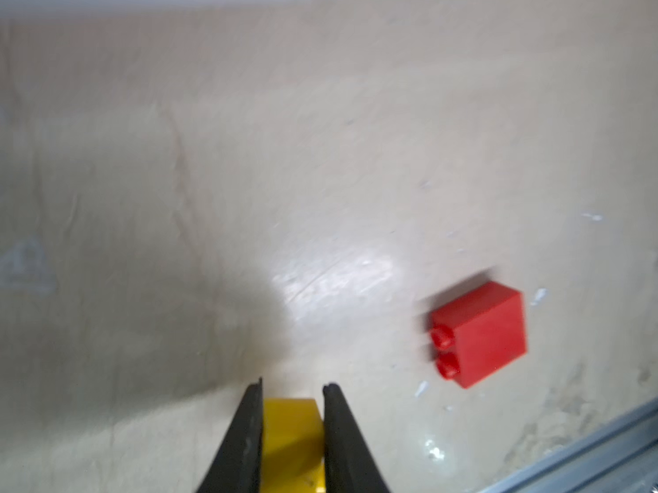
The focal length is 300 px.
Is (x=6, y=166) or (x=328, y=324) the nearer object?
(x=6, y=166)

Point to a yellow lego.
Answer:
(291, 436)

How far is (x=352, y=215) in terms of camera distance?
0.122 meters

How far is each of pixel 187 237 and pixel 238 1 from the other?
0.242 ft

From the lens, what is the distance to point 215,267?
0.344 ft

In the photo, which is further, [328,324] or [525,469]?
[525,469]

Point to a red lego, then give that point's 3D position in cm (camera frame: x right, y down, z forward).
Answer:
(479, 332), at (6.5, 3.5, 14.1)

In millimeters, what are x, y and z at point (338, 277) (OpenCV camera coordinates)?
(3, 12, 125)

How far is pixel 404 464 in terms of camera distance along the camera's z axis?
163 mm

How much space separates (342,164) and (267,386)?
0.292ft

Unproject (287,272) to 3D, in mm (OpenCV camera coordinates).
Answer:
(-17, 9, 116)

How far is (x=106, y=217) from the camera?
8.8 cm

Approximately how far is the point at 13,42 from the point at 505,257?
0.203 metres

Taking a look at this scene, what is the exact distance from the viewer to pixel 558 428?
0.209m

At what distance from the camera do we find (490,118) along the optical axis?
13.8 centimetres

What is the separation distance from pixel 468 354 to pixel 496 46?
12.4 centimetres

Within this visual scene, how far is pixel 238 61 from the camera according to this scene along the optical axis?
93 mm

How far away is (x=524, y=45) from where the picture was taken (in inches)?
5.39

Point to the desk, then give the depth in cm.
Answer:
(162,206), 9.4 cm

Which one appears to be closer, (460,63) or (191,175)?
(191,175)
